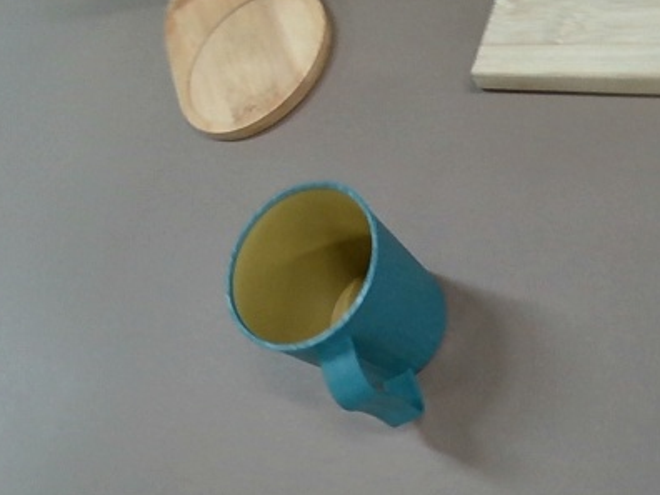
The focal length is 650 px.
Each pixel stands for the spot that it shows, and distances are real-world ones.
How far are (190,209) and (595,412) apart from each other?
1.073ft

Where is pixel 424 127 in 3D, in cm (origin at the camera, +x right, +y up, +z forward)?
(6.1, 7.6, 41.8)

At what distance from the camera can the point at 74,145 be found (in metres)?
0.615

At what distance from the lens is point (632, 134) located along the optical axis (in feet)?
1.125

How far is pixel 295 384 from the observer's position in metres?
0.390

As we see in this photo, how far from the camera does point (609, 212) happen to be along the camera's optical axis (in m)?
0.332

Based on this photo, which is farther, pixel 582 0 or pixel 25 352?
pixel 25 352

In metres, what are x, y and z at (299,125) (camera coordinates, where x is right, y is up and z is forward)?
(-0.021, 0.086, 0.476)

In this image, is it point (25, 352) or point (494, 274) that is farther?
point (25, 352)

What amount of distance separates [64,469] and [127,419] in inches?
2.53

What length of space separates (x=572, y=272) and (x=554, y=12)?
0.521ft

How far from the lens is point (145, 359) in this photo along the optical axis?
1.515 feet

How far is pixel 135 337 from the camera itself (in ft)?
1.562

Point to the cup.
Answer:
(400,315)

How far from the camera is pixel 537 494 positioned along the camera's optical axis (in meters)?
0.293

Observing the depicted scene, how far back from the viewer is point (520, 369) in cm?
32.2

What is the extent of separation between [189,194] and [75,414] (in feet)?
0.599
